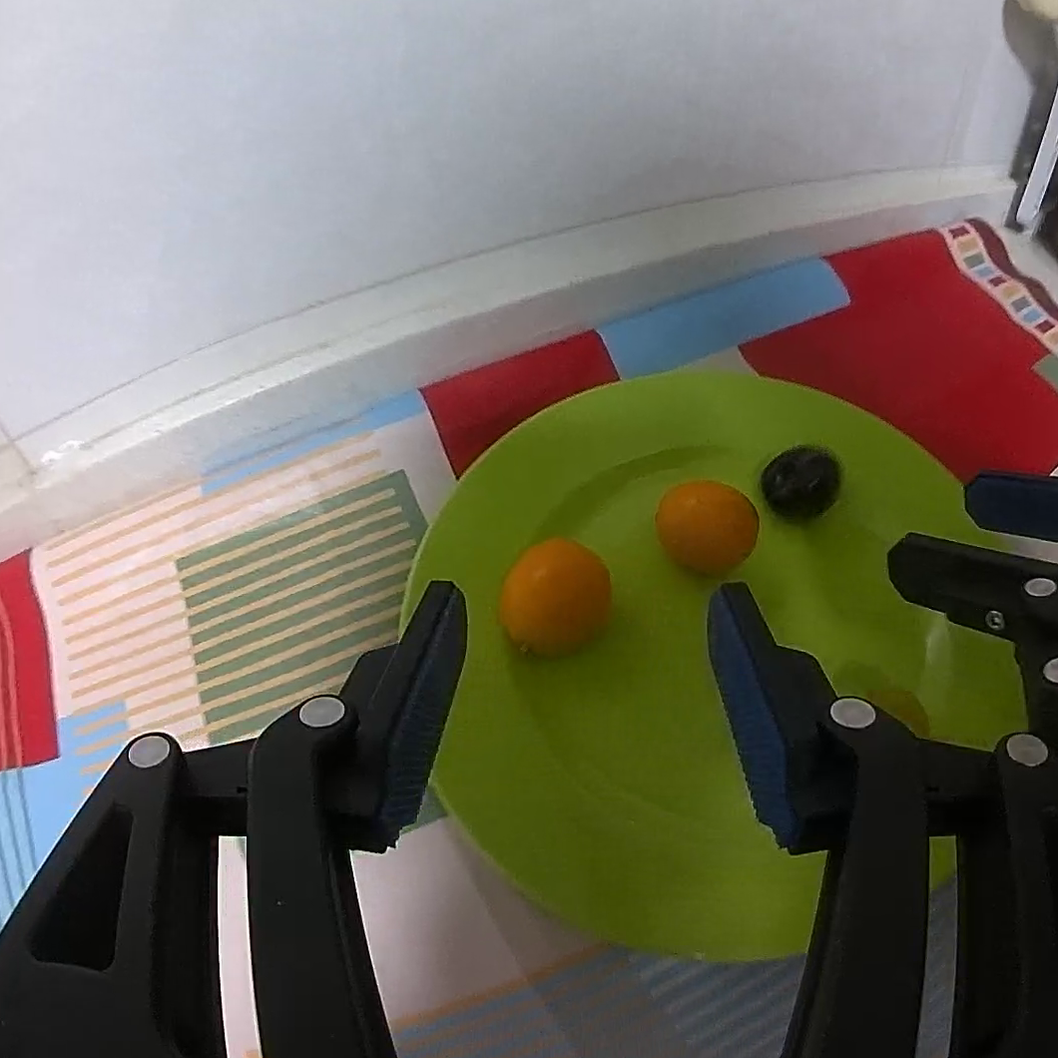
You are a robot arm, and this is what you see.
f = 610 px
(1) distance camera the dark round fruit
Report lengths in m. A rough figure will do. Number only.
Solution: 0.22
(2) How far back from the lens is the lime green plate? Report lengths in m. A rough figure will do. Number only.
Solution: 0.14
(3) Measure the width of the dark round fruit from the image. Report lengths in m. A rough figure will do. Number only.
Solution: 0.03
